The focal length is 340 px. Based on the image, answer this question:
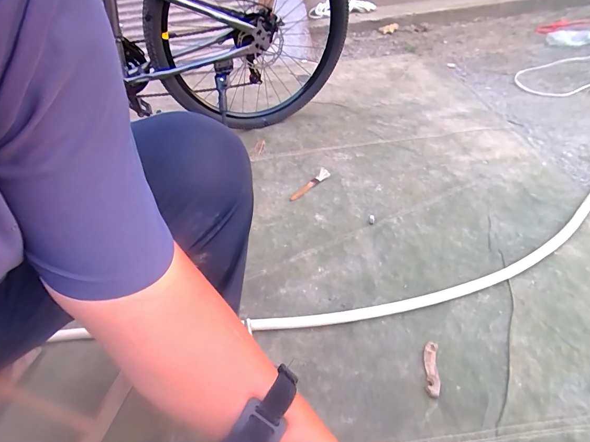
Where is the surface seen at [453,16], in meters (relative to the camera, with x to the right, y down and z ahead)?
(0.907, -1.171, 1.914)

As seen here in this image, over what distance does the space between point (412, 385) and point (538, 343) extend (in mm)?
253

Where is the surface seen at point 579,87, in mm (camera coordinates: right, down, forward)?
(1122, -525, 1319)

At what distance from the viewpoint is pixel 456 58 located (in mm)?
1648

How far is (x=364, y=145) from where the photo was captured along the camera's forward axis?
44.23 inches

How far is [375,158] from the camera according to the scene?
105.8 centimetres

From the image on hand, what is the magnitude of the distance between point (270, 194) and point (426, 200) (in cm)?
43.0

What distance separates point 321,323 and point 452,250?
35.5 centimetres

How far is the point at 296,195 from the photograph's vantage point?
3.183 feet

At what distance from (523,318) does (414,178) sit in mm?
462

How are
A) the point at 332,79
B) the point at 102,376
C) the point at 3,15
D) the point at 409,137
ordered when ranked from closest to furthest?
the point at 3,15, the point at 102,376, the point at 409,137, the point at 332,79

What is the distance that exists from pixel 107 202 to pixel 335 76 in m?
1.479

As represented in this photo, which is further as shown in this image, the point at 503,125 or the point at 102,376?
the point at 503,125

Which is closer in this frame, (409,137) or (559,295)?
(559,295)

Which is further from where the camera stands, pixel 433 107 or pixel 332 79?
pixel 332 79

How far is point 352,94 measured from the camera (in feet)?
4.622

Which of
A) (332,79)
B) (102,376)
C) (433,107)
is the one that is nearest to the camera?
(102,376)

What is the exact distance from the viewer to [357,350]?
63.0cm

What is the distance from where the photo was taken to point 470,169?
3.197 ft

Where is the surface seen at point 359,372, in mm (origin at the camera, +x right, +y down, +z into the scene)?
(115, 272, 604)

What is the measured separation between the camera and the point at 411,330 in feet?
2.127

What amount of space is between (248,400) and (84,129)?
0.226 metres

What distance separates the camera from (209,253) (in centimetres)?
36.9
